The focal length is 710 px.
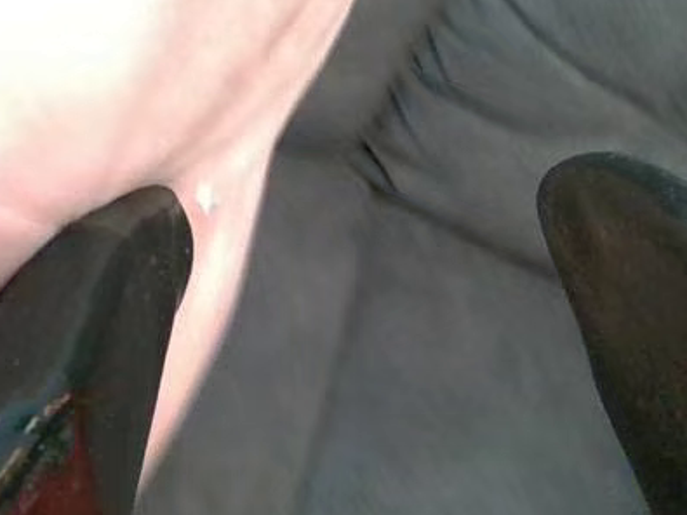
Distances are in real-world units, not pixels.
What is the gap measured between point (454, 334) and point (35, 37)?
42.4 cm

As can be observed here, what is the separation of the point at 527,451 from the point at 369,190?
0.203 metres

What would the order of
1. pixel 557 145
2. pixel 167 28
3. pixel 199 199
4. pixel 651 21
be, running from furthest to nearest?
pixel 557 145 → pixel 651 21 → pixel 199 199 → pixel 167 28

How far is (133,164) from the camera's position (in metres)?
0.083

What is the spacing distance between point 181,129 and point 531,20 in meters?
0.375

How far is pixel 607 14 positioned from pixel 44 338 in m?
0.421

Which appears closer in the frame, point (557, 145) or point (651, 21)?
point (651, 21)

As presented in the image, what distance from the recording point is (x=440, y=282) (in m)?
0.491

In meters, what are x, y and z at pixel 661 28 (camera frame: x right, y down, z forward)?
(0.182, -0.132, 0.410)

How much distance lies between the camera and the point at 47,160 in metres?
0.069

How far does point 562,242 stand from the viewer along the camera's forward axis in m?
0.101

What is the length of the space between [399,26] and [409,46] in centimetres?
1.6

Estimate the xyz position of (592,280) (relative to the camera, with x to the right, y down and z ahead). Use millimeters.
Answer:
(31, 3, 93)

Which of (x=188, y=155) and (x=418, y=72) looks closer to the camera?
(x=188, y=155)

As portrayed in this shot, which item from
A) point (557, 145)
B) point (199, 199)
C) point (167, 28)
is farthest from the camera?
point (557, 145)

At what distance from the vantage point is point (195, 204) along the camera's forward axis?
4.11 inches

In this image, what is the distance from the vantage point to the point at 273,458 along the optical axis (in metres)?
0.387

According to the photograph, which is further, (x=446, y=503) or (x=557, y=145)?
(x=557, y=145)

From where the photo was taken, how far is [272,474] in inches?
15.07

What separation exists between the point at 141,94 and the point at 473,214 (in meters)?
0.442

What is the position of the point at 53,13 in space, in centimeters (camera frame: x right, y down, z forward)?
(-2.9, -2.4, 6.5)

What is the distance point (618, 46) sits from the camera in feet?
1.382

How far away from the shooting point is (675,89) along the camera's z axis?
434mm
